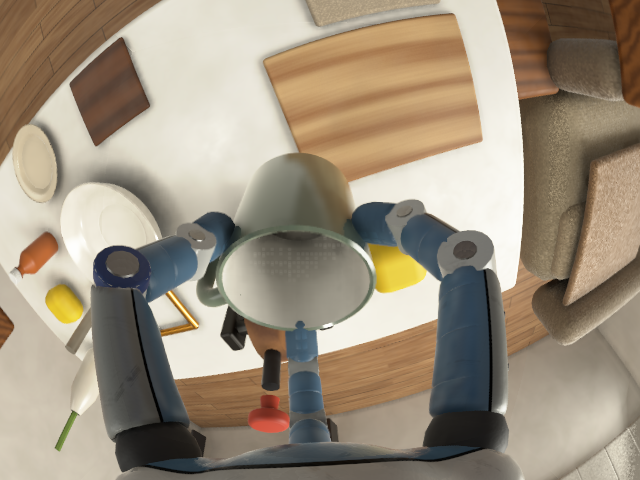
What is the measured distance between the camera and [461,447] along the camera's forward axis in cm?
3.5

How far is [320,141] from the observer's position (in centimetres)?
33.2

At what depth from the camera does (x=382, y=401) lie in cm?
218.6

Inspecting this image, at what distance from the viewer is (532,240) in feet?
2.85

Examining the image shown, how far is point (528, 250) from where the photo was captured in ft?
2.99

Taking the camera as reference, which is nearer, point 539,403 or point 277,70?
point 277,70

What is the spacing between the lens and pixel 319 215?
0.359 feet

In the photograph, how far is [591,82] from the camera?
35.1 cm

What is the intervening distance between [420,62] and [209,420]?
321.5 cm

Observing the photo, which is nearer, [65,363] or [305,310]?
[305,310]

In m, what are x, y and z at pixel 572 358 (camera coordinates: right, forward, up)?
(2.352, 1.652, -1.104)

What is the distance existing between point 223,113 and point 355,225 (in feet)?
0.94

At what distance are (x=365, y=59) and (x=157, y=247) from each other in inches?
12.45

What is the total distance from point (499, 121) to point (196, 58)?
0.43 metres

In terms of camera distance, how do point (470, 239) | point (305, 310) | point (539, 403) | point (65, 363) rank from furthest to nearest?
point (539, 403) → point (65, 363) → point (305, 310) → point (470, 239)

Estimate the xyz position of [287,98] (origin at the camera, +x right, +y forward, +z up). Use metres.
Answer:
(-0.039, 0.302, 0.170)

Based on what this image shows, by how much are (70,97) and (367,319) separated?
653 mm

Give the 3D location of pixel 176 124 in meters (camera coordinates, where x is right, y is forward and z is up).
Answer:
(-0.191, 0.314, 0.154)

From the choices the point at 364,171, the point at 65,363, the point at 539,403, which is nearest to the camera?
the point at 364,171

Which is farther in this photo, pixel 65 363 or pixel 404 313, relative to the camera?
pixel 65 363

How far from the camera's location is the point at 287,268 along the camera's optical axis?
0.18m

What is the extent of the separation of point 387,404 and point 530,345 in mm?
1505

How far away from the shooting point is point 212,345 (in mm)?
537
